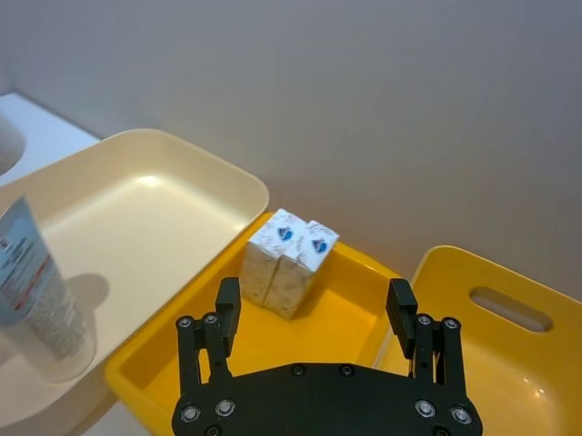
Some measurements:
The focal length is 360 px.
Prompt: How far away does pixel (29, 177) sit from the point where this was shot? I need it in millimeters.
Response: 411 millimeters

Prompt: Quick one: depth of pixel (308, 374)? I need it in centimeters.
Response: 11.6 centimeters

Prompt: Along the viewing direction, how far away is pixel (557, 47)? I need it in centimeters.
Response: 23.9 centimeters

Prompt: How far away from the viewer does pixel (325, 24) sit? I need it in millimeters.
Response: 311 millimeters

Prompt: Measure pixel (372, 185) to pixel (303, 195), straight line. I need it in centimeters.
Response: 9.3 centimeters

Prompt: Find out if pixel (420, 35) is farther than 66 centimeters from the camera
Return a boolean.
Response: False

